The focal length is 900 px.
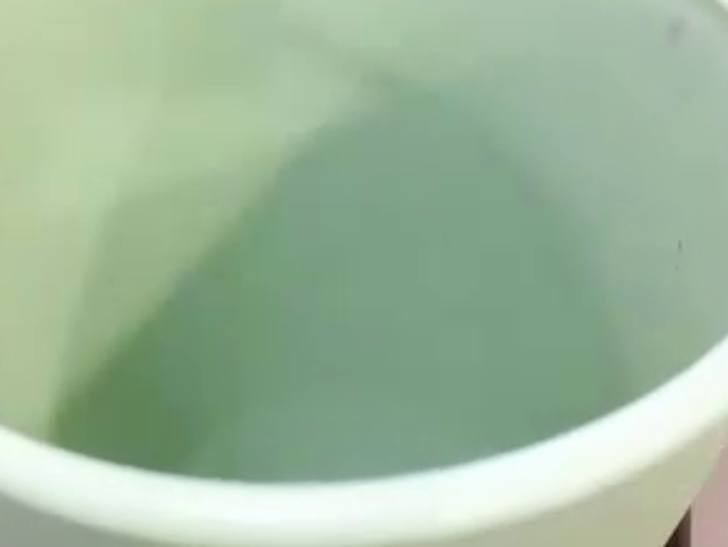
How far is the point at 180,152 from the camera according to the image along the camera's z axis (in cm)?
12.6

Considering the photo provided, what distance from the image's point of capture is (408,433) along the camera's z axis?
0.156 meters

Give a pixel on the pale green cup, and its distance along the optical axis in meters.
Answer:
(324, 304), 0.147 meters

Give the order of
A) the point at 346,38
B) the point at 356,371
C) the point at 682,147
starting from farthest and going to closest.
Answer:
the point at 356,371 > the point at 346,38 > the point at 682,147

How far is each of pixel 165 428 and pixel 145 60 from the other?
6.1 cm

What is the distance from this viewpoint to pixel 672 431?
0.054 m

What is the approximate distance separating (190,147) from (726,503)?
0.228 m

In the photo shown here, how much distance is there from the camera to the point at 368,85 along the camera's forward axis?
0.127 m

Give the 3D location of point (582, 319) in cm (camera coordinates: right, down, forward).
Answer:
(3.1, 0.7, 12.6)

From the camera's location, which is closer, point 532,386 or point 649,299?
point 649,299

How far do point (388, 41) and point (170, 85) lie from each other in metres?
0.031

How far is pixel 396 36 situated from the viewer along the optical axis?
12.3 centimetres

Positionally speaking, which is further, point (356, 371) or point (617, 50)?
point (356, 371)

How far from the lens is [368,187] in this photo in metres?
0.136

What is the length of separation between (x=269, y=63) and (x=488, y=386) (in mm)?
62

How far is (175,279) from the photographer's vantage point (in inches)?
5.33

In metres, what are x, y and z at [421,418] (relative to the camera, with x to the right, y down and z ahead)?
(0.010, 0.025, 0.154)

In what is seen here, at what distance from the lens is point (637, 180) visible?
0.357 feet
